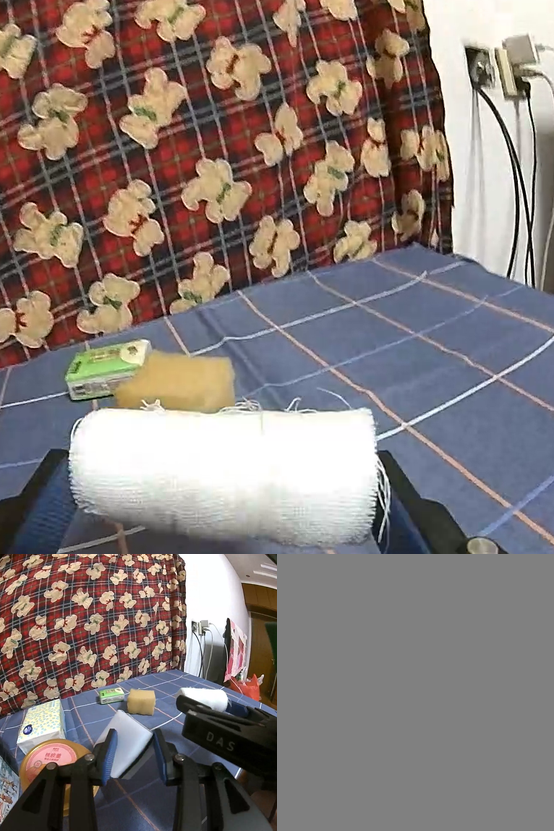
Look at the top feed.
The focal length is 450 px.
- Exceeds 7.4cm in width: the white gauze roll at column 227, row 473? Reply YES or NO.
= NO
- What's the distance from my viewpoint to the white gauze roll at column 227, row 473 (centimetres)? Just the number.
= 10
